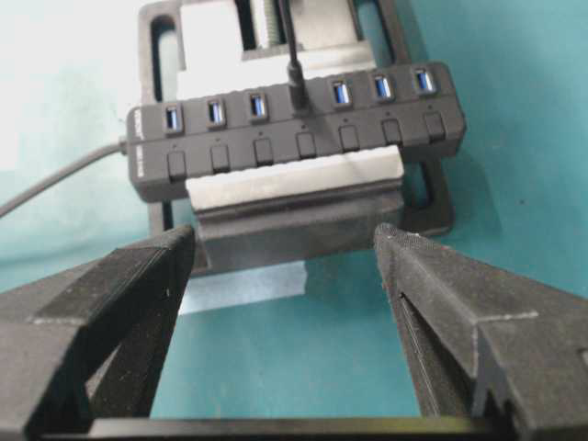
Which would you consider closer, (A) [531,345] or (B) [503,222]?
(A) [531,345]

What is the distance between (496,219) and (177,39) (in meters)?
0.225

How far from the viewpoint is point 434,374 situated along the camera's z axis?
0.397ft

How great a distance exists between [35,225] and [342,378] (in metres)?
0.191

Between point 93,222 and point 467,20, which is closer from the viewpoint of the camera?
point 93,222

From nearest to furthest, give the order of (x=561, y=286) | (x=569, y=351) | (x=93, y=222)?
(x=569, y=351) → (x=561, y=286) → (x=93, y=222)

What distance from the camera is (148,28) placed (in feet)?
1.251

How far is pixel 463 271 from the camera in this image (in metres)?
0.106

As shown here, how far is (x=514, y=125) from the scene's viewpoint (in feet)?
1.132

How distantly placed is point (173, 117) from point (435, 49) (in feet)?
0.576

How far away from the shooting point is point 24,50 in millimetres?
390

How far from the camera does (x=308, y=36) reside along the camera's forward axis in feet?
1.131

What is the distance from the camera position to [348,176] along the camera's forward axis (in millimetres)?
277

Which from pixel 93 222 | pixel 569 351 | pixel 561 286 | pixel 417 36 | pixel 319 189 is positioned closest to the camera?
pixel 569 351

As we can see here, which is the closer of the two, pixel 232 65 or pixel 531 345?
pixel 531 345

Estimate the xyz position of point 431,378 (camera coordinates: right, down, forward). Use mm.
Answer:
(29, 31, 122)

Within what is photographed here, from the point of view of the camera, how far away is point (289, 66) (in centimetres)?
27.1

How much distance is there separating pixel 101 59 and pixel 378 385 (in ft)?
0.869

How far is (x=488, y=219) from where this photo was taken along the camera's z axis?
323 mm

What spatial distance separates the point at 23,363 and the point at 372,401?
0.767 ft

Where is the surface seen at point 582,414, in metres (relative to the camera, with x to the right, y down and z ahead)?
(0.033, 0.021, 0.068)

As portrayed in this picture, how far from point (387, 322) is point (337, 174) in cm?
8.2

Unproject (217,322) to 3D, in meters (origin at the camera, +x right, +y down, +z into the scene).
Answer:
(-0.038, 0.048, 0.309)
